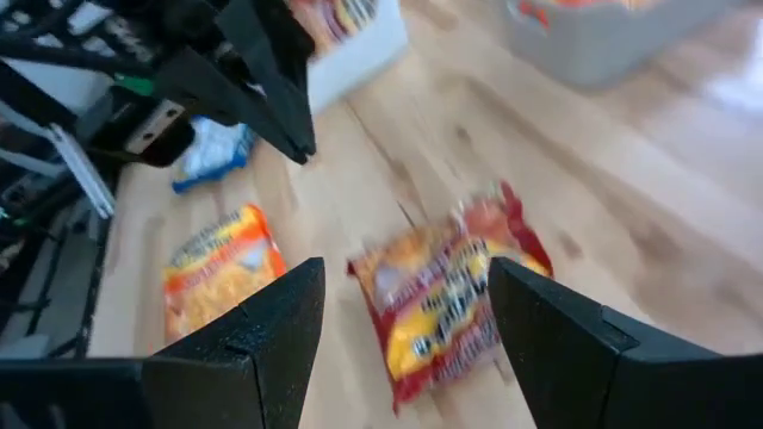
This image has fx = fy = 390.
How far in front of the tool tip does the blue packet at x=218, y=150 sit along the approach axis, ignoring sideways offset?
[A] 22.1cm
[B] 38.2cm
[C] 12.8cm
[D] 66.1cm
B
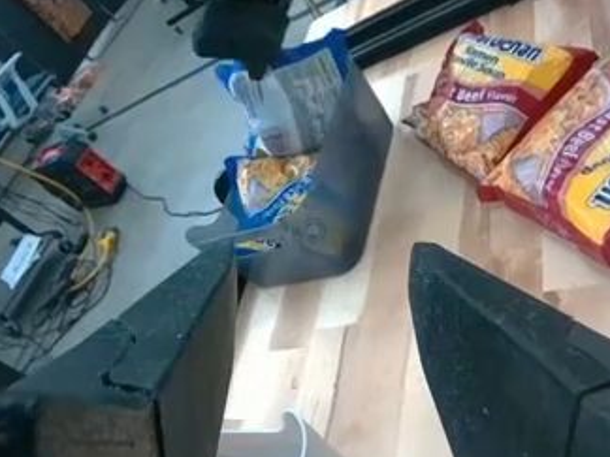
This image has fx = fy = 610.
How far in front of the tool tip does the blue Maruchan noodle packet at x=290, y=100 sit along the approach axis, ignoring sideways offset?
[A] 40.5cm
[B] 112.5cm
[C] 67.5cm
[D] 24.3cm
A
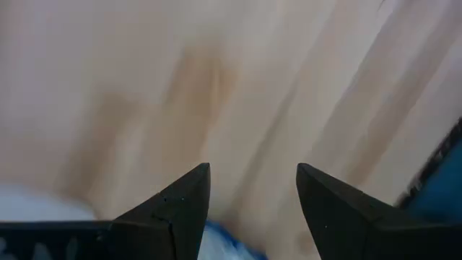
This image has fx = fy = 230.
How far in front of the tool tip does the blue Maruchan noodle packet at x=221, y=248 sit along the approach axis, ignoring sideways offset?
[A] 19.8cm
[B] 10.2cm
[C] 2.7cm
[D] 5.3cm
D
